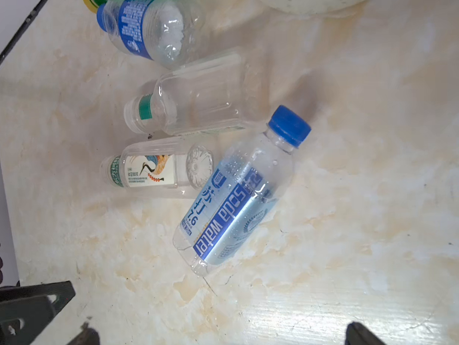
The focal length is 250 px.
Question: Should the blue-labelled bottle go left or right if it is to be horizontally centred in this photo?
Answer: right

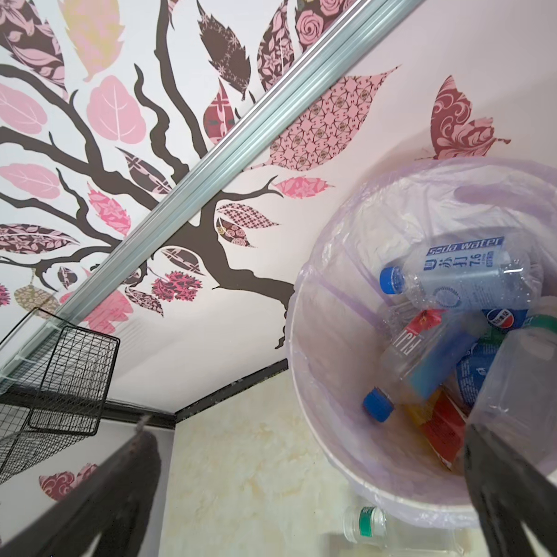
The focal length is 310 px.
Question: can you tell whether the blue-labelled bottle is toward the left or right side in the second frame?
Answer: right

